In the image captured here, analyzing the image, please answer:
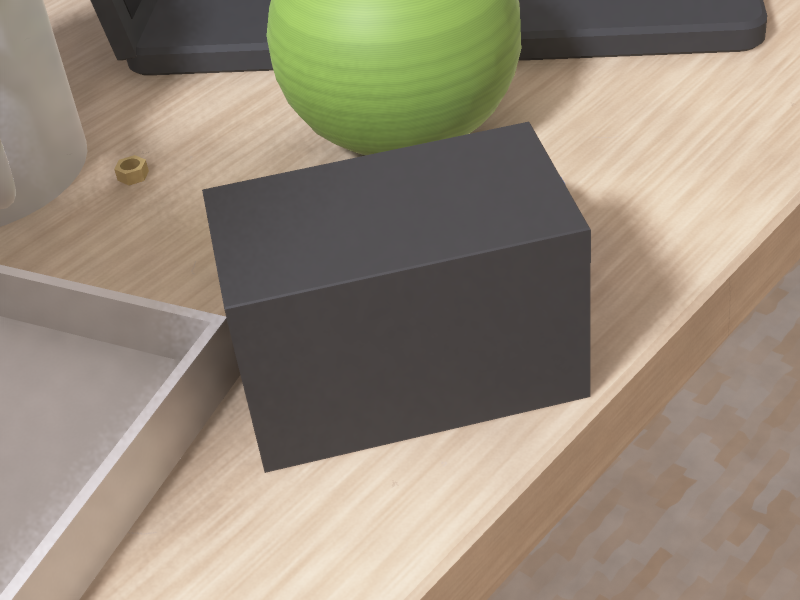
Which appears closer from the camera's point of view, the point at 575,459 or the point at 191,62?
the point at 575,459

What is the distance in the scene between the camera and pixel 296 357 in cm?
30.9

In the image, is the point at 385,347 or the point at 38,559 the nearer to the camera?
the point at 38,559

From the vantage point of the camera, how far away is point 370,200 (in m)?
0.320

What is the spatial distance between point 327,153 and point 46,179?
94 mm

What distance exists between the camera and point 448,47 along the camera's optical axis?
1.261 feet

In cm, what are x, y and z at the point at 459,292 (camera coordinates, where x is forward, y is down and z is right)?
(30.7, -0.2, 1.4)

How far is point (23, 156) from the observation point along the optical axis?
0.418 metres

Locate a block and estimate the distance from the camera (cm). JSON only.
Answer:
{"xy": [403, 293], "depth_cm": 30.3}

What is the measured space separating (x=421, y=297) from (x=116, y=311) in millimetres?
101

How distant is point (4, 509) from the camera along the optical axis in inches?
12.86

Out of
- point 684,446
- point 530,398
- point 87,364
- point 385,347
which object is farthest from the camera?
point 684,446

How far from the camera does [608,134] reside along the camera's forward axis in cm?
43.2

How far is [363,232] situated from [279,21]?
0.385ft

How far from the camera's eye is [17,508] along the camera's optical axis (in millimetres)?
327

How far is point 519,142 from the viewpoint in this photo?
1.093ft

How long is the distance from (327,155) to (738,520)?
1009 mm

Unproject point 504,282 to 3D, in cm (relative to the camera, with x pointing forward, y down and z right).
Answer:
(30.8, -0.4, 2.5)
